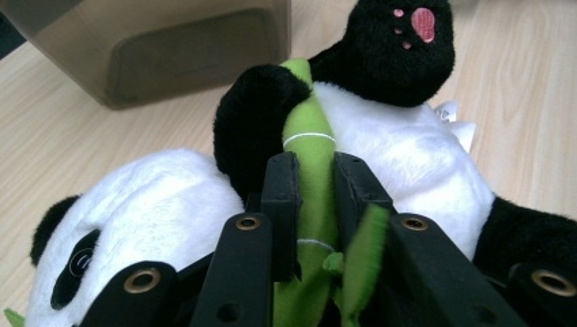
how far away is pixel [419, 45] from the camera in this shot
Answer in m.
The camera is 0.128 meters from pixel [419, 45].

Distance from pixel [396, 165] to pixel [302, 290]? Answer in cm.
It's about 5.2 centimeters.

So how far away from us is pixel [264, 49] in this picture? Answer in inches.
10.6 inches, roughly.

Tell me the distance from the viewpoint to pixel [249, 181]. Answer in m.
I'd say 0.129 meters.

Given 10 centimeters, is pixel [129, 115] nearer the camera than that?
no

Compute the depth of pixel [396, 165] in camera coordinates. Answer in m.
It's roughly 0.103 meters from the lens.

